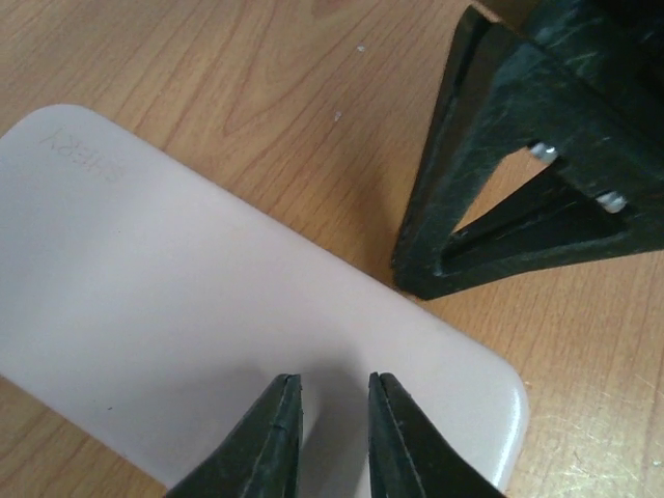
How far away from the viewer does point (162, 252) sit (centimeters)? Point (162, 252) has a depth from the camera of 10.8cm.
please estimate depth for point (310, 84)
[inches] Measured from the camera, point (310, 84) is 6.4in away.
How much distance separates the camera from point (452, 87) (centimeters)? The z-distance from the camera to point (452, 87) is 9.9cm.
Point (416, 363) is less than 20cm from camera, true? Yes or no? Yes
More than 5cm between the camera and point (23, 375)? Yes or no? Yes
